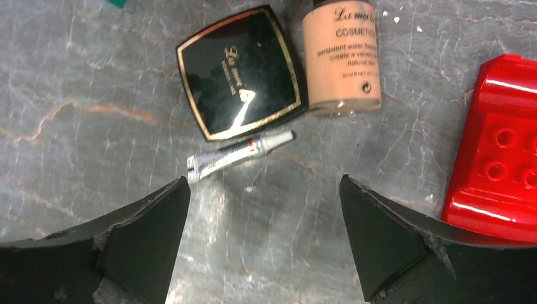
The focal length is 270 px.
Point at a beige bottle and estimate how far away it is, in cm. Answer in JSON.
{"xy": [340, 35], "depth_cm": 12.7}
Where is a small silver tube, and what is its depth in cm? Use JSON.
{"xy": [206, 163], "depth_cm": 17.1}
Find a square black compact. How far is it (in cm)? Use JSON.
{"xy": [241, 71], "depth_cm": 15.3}
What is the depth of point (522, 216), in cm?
13.4
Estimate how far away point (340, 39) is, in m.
0.13
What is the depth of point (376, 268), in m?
0.10
